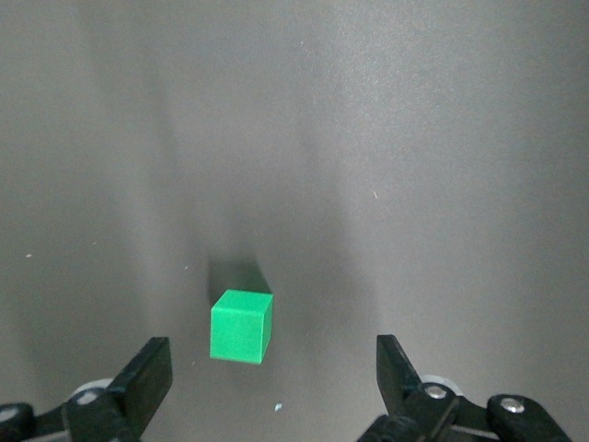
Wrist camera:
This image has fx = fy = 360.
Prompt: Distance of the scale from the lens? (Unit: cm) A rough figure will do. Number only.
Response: Scale not visible.

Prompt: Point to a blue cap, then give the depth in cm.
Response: Not in frame.

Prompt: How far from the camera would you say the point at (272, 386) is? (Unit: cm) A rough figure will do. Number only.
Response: 27

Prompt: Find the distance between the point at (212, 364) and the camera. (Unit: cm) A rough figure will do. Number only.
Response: 27

